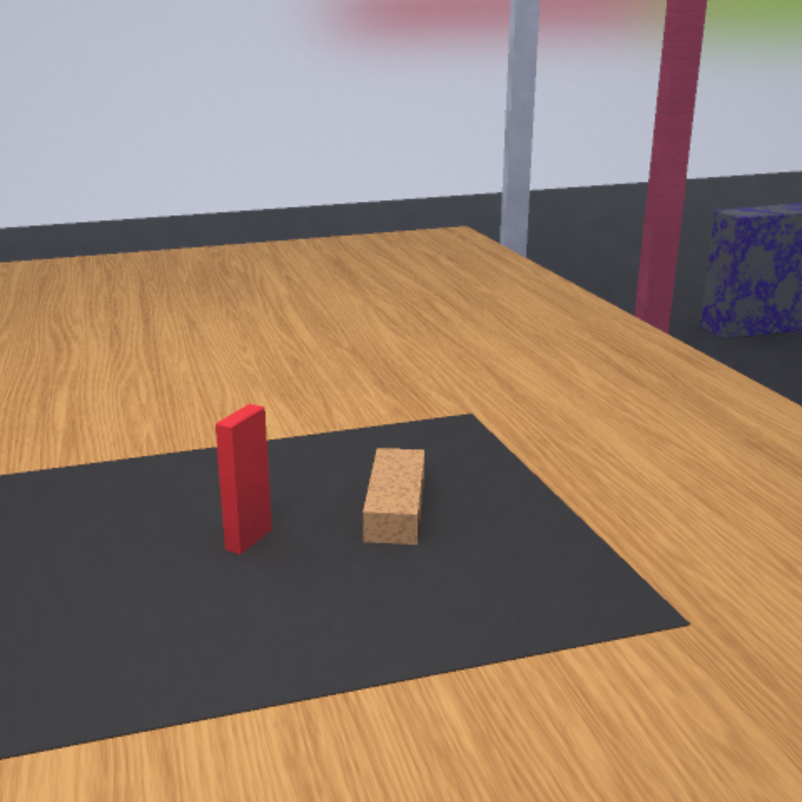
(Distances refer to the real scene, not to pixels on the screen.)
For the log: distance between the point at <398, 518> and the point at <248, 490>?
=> About 8.9 cm.
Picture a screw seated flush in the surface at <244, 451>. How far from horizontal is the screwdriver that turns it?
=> About 0°.
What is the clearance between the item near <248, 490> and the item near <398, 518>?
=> About 5.7 cm.
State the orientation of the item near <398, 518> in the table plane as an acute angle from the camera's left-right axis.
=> About 86°.
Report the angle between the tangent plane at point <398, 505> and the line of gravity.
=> About 89°.
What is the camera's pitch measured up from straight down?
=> About 68°.
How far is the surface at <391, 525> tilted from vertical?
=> About 0°.
